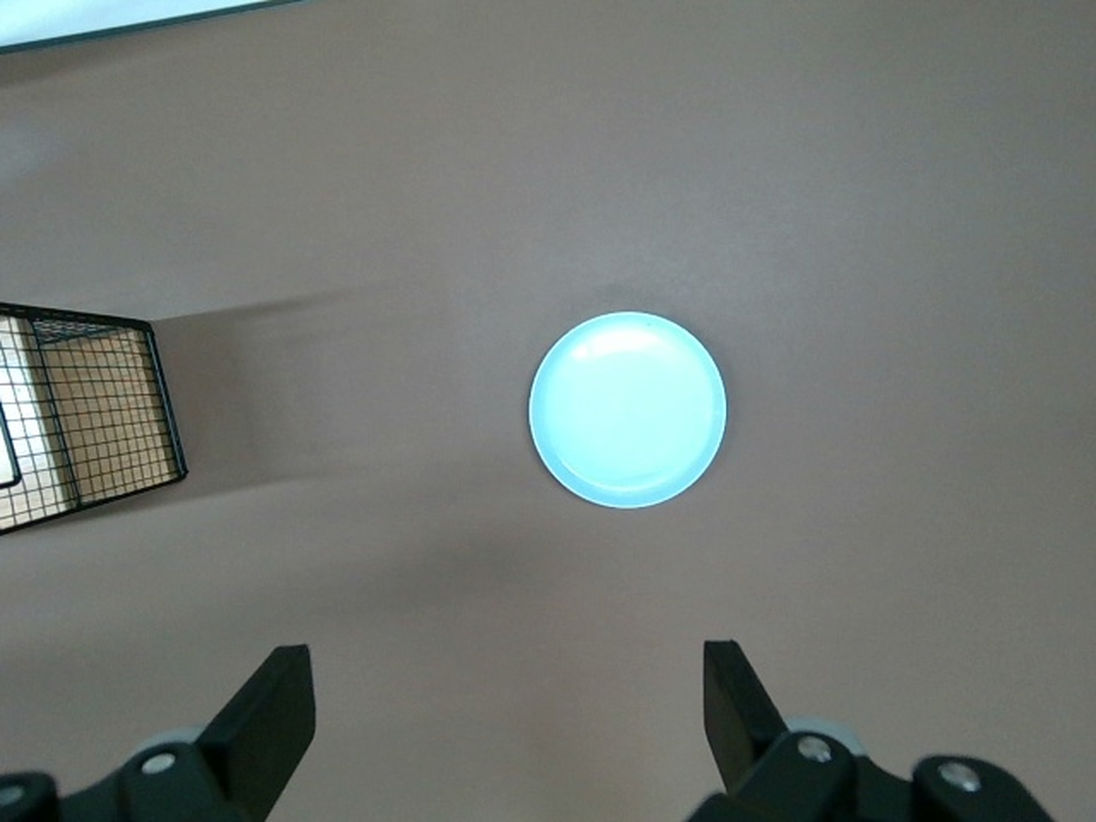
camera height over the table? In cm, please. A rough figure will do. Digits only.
63
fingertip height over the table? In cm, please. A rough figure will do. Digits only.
47
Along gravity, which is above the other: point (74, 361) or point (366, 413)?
point (74, 361)
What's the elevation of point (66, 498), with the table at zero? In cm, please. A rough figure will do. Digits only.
10
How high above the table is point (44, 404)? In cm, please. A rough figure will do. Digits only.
11
